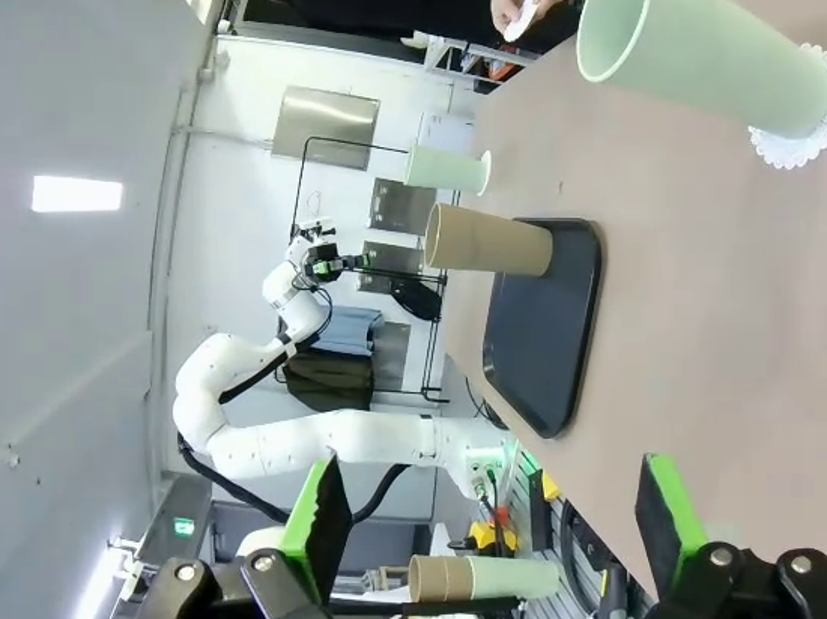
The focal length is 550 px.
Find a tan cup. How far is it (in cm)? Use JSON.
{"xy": [466, 238], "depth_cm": 66.6}
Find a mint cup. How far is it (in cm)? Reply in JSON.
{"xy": [660, 35], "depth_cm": 24.4}
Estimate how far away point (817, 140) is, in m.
0.303
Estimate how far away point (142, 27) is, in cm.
245.0
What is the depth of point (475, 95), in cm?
428.6
